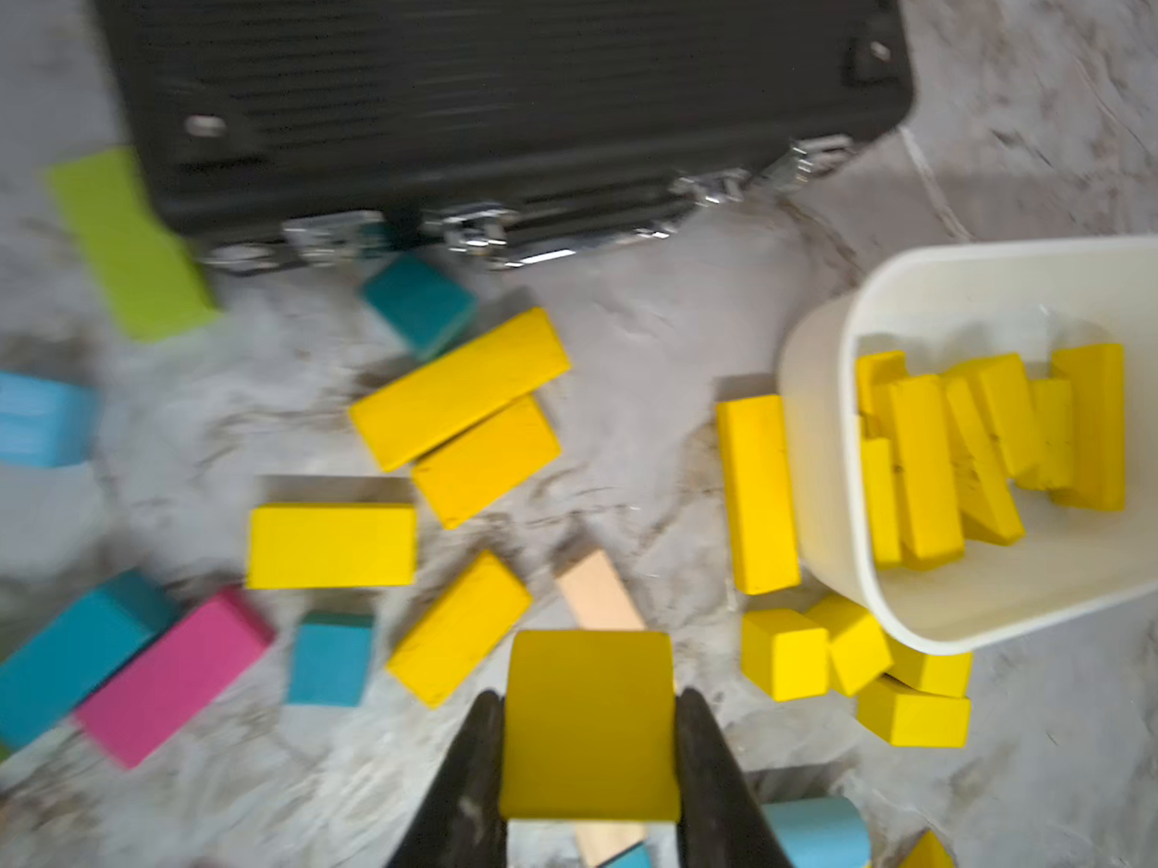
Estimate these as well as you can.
Operator: When pixel columns are numbered from the left, which object has the smaller column index, the small yellow wooden cube located at <783, 644> or the small yellow block located at <484, 602>?
Robot: the small yellow block
Operator: Which direction would be a mistaken instruction for sliding from the small yellow wooden cube located at <783, 644> over to the small yellow block located at <484, 602> in this image, left or right?
Robot: right
